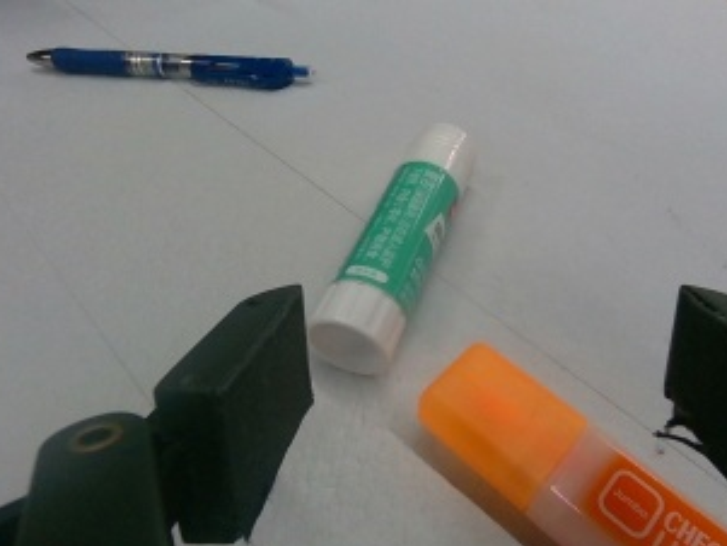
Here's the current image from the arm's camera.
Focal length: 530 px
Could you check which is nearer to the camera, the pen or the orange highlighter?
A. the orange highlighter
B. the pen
A
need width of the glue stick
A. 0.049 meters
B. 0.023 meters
B
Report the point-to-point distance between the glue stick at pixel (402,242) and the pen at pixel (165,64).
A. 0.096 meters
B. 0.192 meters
B
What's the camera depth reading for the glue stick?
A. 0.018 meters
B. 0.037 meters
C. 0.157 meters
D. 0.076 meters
C
